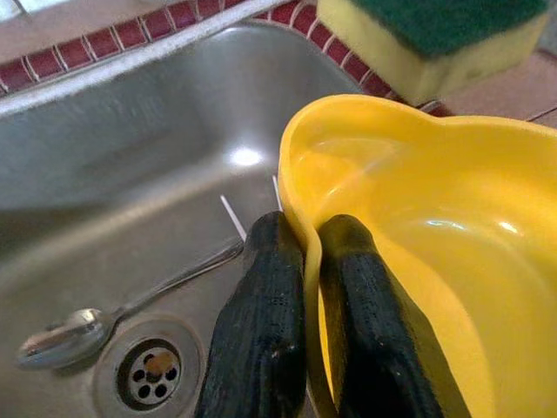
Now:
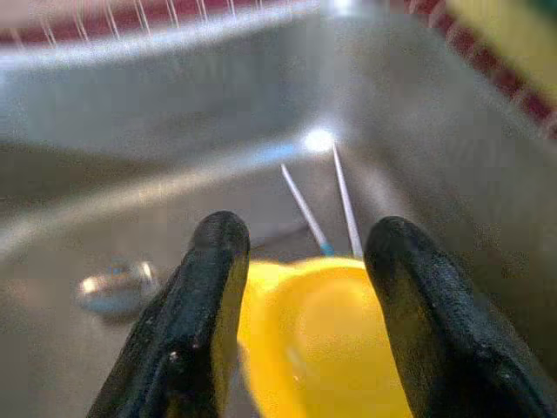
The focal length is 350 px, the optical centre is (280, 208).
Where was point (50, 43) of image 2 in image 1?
out of view
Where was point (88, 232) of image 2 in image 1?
[28, 287]
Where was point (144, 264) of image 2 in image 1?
[87, 312]
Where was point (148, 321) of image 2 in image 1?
on the gripper
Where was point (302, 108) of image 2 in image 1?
[220, 129]
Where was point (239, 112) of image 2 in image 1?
[159, 144]
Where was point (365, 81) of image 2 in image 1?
[271, 95]
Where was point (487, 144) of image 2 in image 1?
hidden
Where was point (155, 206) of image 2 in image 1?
[94, 249]
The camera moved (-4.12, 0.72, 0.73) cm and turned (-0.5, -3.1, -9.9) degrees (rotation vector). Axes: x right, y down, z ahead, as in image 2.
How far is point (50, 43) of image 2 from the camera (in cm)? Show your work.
Same point in image 1: out of view, so can't triangulate
Depth by eye ≈ 20.7 cm
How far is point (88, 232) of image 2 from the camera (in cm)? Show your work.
Same point in image 1: (28, 287)
Lens distortion: small
Without the rotation = (28, 287) rotated by (0.5, 3.1, 9.9) degrees = (47, 240)
Shift in x = 47 - 88 = -41 px
Pixels from centre = 47 - 280 = -233 px
Depth = (focal length · move right - pixels from centre · move ahead) / shift = (350 · (-4.12) - (-233) · 0.73) / (-41) = (-1442 - (-170.09)) / (-41) = -1271.91 / (-41) = 31.0 cm
